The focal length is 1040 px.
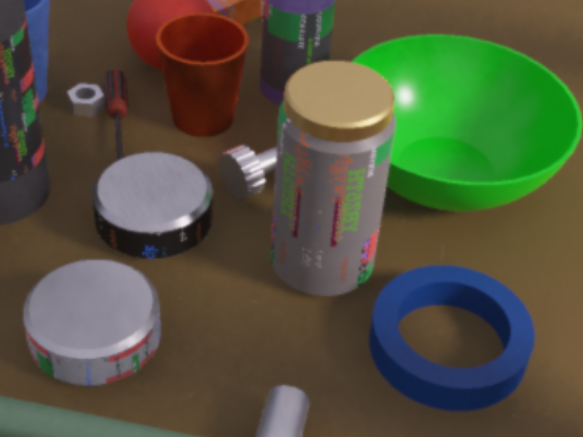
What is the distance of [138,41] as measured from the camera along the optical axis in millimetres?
876

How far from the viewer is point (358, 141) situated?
0.64 meters

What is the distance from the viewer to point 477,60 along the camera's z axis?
0.86 metres

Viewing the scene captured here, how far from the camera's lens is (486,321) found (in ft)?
2.36

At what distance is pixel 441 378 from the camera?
0.65 metres

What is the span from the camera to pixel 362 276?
0.72m

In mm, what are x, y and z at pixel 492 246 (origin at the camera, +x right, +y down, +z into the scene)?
(151, 21, 775)

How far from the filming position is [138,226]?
722mm

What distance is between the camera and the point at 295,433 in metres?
0.62

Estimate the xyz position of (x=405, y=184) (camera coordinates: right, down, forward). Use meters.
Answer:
(0.082, -0.025, 0.744)

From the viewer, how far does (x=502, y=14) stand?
1.01 m
